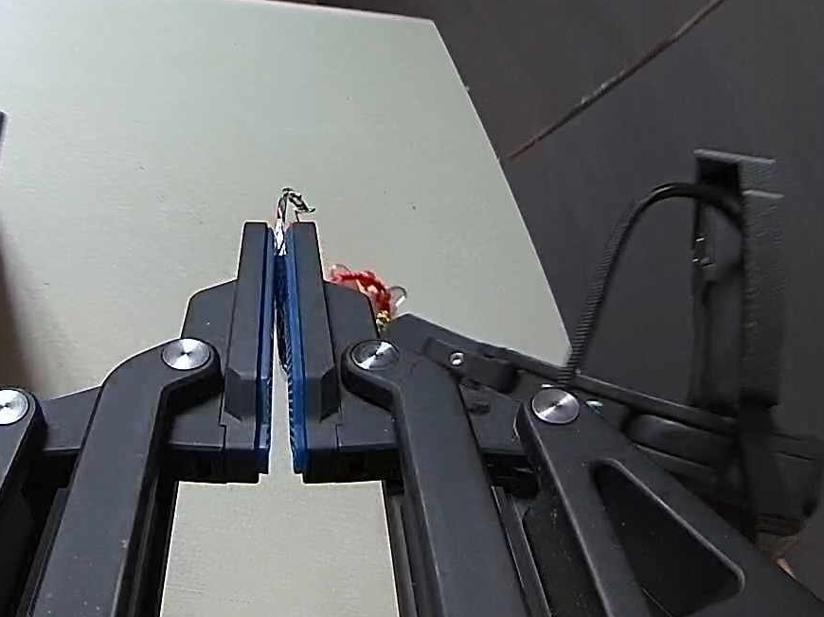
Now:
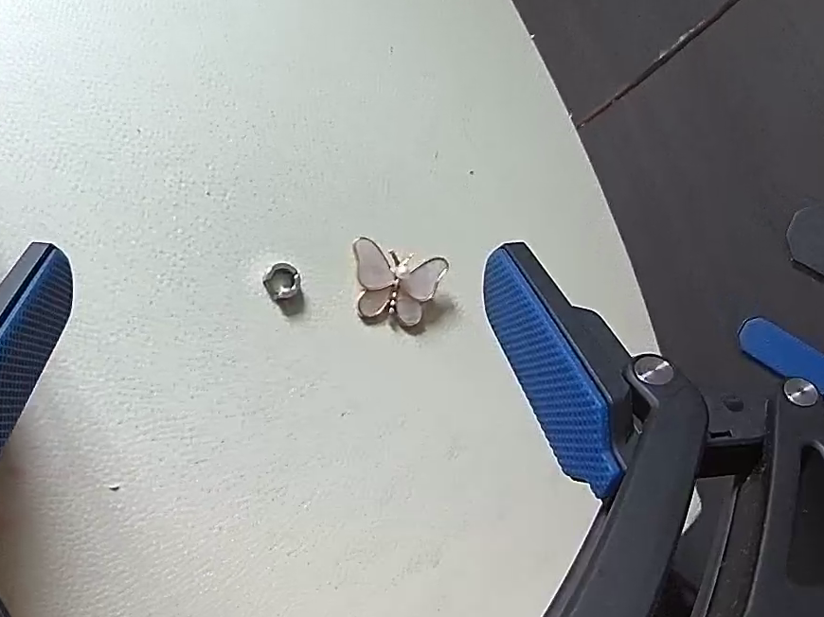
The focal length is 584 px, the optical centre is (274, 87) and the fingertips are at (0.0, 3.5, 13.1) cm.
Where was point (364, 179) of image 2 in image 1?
[326, 211]
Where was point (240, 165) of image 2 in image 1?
[226, 199]
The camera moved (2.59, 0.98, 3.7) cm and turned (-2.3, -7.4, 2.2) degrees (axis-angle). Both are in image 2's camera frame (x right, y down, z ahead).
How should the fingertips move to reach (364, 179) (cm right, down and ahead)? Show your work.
Same point in image 1: (326, 211)
Lens distortion: small
Without the rotation = (326, 211) rotated by (2.3, 7.4, -2.2) degrees = (407, 185)
Shift in x = 407 - 364 = 43 px
Pixels from centre = 407 - 274 = 133 px
Depth = (focal length * move right - pixels from centre * move ahead) / shift = (584 * 2.59 - 133 * 3.7) / 43 = (1512.56 - 492.1) / 43 = 1020.46 / 43 = 23.7 cm
Right of the camera = (x - centre x) * depth / focal length = (364 - 274) * 23.7 / 584 = 3.7 cm
Down from the camera = (y - centre y) * depth / focal length = (179 - 87) * 23.7 / 584 = 3.7 cm
Offset = (right, down, depth) - fingertips = (3.7, 3.7, 23.7) - (0.0, 3.5, 13.1) = (3.7, 0.2, 10.6) cm
Is that point where the fingertips would close? no
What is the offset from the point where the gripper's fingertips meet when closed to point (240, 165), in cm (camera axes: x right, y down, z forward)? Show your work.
Same point in image 1: (226, 199)
Lens distortion: small
Without the rotation = (226, 199) rotated by (2.3, 7.4, -2.2) degrees = (305, 175)
Shift in x = 305 - 240 = 65 px
Pixels from centre = 305 - 274 = 31 px
Depth = (focal length * move right - pixels from centre * move ahead) / shift = (584 * 2.59 - 31 * 3.7) / 65 = (1512.56 - 114.7) / 65 = 1397.86 / 65 = 21.5 cm
Right of the camera = (x - centre x) * depth / focal length = (240 - 274) * 21.5 / 584 = -1.3 cm
Down from the camera = (y - centre y) * depth / focal length = (165 - 87) * 21.5 / 584 = 2.9 cm
Offset = (right, down, depth) - fingertips = (-1.3, 2.9, 21.5) - (0.0, 3.5, 13.1) = (-1.3, -0.6, 8.4) cm
Is that point where the fingertips would close? no
